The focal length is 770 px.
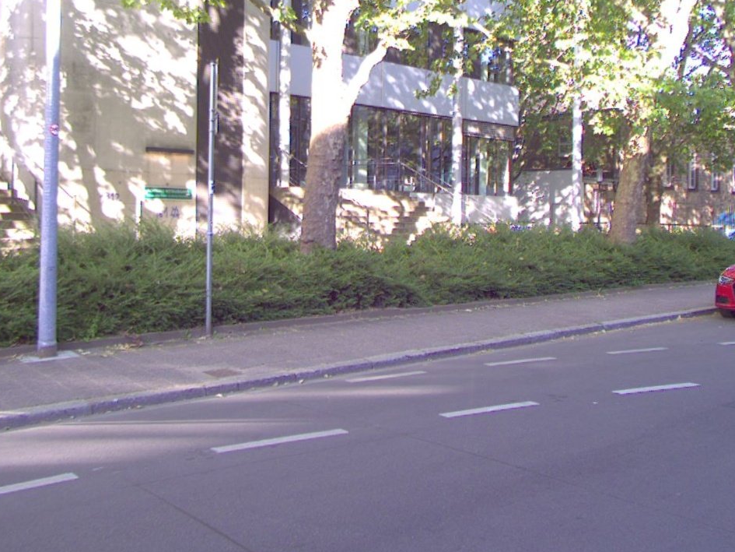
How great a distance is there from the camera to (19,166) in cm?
1594

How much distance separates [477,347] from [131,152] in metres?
10.4

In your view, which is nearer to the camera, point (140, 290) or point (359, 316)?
point (140, 290)

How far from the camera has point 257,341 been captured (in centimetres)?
898

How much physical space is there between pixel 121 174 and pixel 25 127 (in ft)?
7.34

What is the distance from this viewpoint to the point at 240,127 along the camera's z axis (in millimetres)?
18972

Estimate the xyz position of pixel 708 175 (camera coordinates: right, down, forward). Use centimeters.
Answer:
(2327, -669, 5431)

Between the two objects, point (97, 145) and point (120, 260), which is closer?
point (120, 260)

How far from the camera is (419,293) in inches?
477

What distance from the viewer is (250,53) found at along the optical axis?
19021 millimetres

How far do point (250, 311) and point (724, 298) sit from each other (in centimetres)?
830

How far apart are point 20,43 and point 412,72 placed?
56.5 feet

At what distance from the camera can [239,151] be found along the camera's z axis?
1903 centimetres

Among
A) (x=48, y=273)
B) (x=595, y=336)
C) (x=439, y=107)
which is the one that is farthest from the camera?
(x=439, y=107)

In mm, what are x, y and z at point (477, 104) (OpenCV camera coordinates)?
(4665, -7009, 32829)

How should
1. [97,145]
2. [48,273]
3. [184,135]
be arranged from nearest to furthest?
[48,273] → [97,145] → [184,135]

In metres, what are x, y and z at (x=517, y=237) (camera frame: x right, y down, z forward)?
(3.02, -0.76, 15.90)

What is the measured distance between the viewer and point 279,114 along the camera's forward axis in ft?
69.0

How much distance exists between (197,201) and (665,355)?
39.6 ft

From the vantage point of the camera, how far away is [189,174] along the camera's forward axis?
59.2ft

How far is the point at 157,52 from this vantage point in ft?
56.6

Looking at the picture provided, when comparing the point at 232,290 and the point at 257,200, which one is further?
the point at 257,200

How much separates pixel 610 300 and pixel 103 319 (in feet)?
30.1
